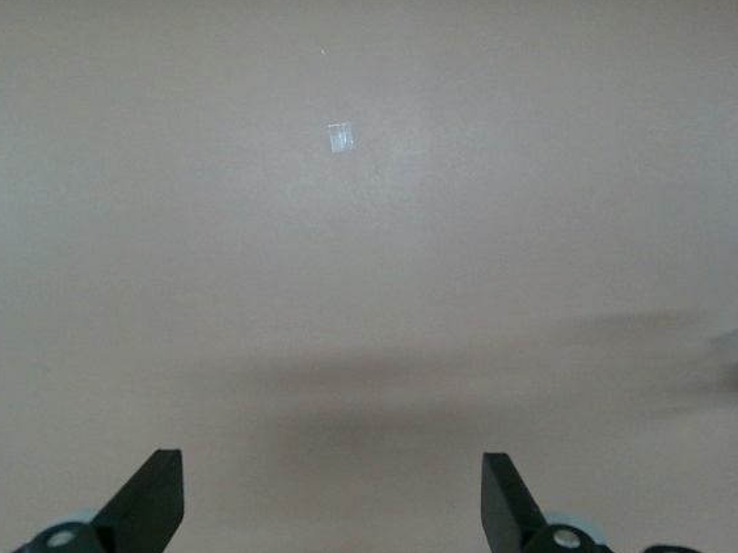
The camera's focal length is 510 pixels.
the surface at (x=68, y=229) z distance from camera: 551 millimeters
true distance the surface at (x=396, y=32) to the surface at (x=601, y=495): 559 millimeters
the surface at (x=473, y=334) observed depth: 560 millimeters
the surface at (x=604, y=75) camera range: 533 millimeters
